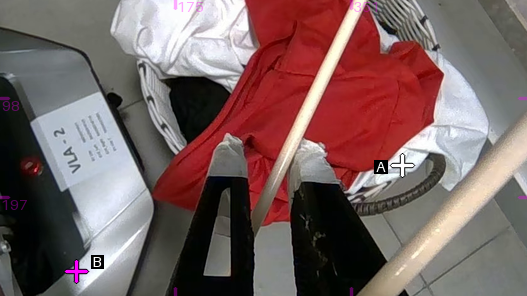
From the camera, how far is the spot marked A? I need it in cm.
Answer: ~44.8 cm
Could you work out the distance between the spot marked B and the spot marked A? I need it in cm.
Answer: ~39.5 cm
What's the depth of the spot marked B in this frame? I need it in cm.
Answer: ~47.5 cm
